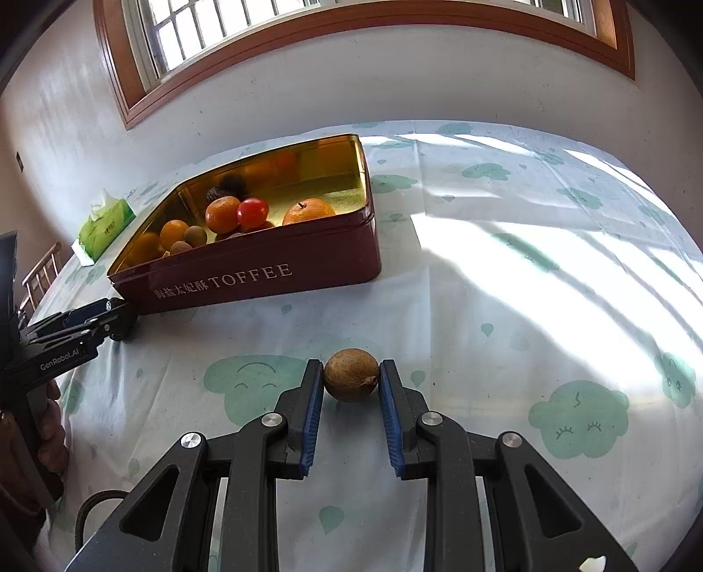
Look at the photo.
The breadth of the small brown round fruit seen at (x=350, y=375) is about 0.02 m.
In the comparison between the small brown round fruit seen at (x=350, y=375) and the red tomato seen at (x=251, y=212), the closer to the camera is the small brown round fruit.
